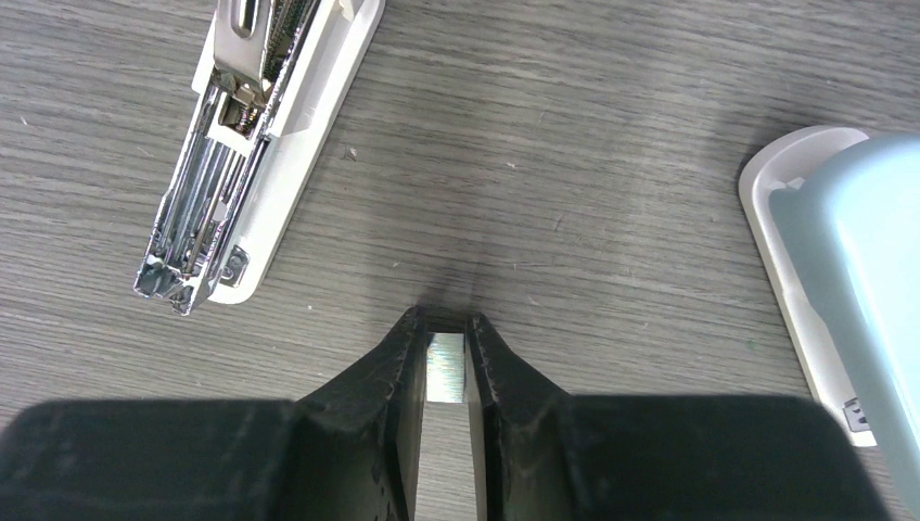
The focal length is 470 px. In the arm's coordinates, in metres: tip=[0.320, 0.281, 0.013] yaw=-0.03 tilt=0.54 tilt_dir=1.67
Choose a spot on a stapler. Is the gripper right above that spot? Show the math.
Stapler: at (285, 46)
Spot straight below the gripper: (445, 321)
Gap right in the image ≈ -0.029 m
Gap up in the image ≈ 0.077 m
Image right, in the arm's axes = (cos(yaw), sin(yaw)) = (cos(-0.03), sin(-0.03)) = (1.000, -0.030)
Image up, in the arm's axes = (-sin(yaw), cos(yaw)) = (0.030, 1.000)
Move = gap right * image right + gap up * image up = -0.029 * (1.000, -0.030) + 0.077 * (0.030, 1.000) = (-0.027, 0.078) m
Goal = tip + move = (0.320, 0.281) + (-0.027, 0.078) = (0.293, 0.359) m
Distance to move = sqrt((-0.027)^2 + 0.078^2) = 0.083 m
Lined up (within 0.02 m)? 0.083 >= 0.02, so no
